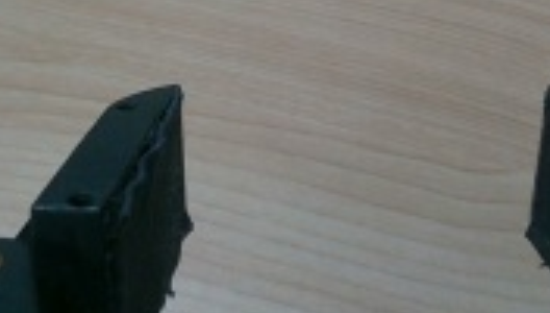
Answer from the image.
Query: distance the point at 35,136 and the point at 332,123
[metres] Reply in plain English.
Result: Between the point at 35,136 and the point at 332,123, the distance is 0.096 metres.
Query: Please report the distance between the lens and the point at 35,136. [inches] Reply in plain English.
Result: The point at 35,136 sits 8.8 inches from the camera.
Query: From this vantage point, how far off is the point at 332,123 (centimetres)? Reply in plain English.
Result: The point at 332,123 lies at roughly 20.9 centimetres from the camera.
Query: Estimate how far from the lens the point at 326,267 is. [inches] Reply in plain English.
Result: The point at 326,267 has a depth from the camera of 7.1 inches.
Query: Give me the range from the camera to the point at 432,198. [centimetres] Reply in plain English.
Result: The point at 432,198 has a depth from the camera of 18.9 centimetres.
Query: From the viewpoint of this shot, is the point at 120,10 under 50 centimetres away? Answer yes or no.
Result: yes
